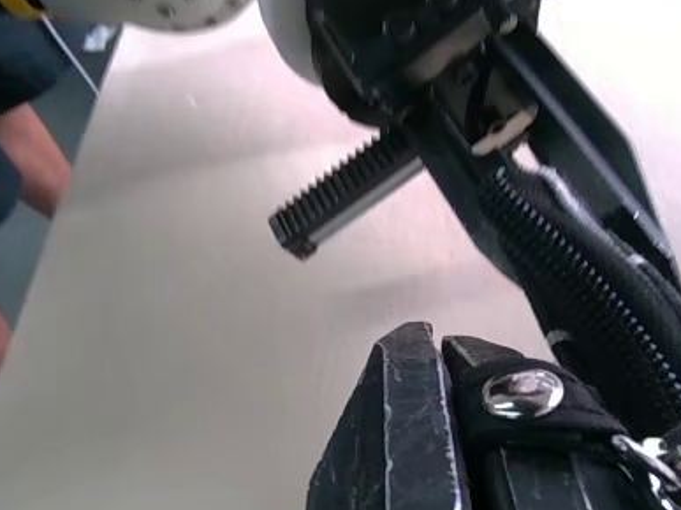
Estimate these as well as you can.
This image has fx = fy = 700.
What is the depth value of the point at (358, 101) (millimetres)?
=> 138 mm
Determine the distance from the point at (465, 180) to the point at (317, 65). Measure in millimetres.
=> 44 mm
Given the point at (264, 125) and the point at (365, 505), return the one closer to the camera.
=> The point at (365, 505)
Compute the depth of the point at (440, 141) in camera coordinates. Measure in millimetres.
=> 126 mm
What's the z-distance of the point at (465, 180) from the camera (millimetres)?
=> 119 mm
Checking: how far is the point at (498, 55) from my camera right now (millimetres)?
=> 123 mm
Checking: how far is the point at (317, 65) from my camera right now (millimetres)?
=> 143 mm
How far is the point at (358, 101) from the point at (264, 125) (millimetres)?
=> 127 mm
